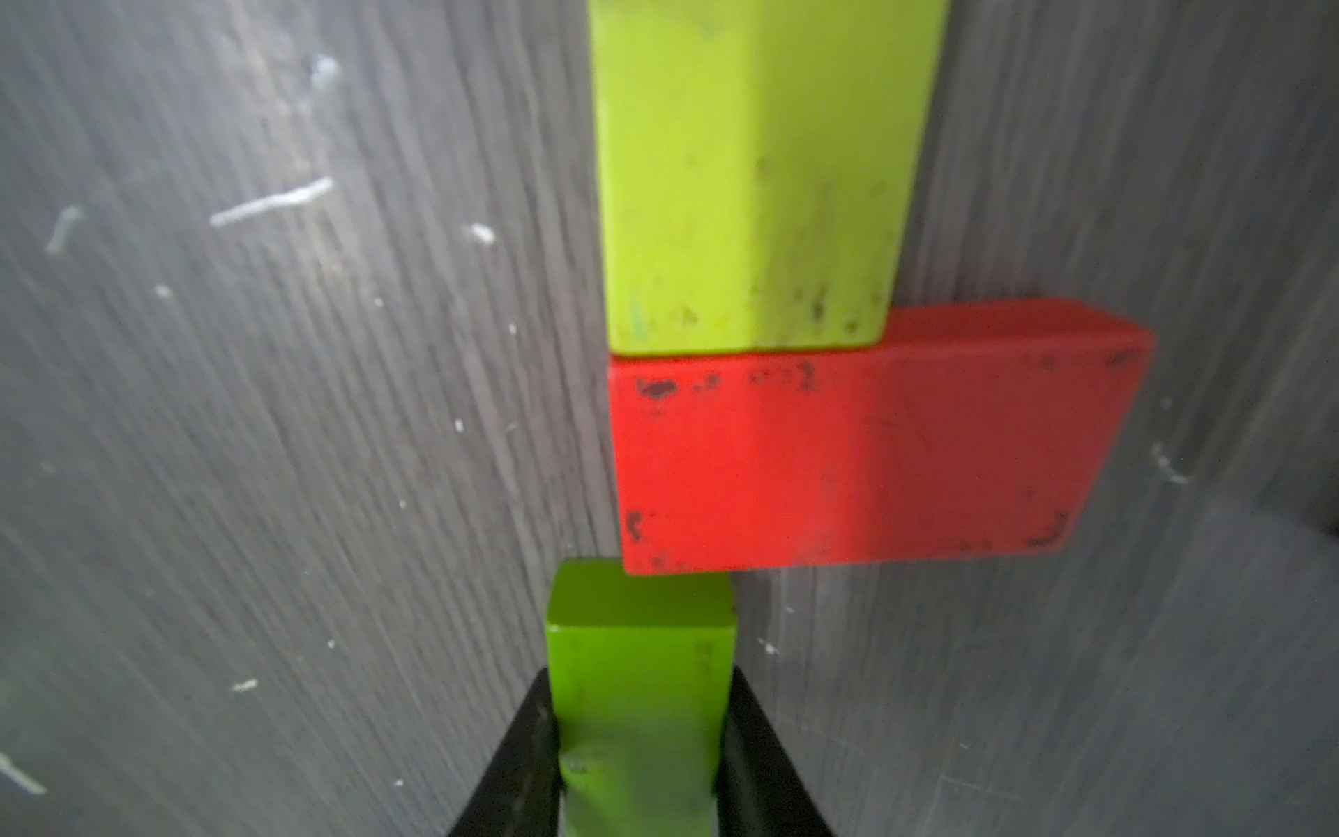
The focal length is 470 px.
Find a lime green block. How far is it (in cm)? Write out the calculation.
Location: (639, 632)
Endpoints: (552, 698), (727, 698)
Size in pixels = 727 − 552 = 175 px
Actual size ≈ 2.8 cm
Depth = focal length × actual size / size in pixels = 470 × 2.8 / 175 = 7.5 cm
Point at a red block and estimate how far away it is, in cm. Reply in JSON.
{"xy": [923, 446], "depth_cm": 5.9}
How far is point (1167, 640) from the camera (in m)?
0.10
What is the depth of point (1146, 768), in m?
0.12
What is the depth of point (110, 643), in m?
0.09
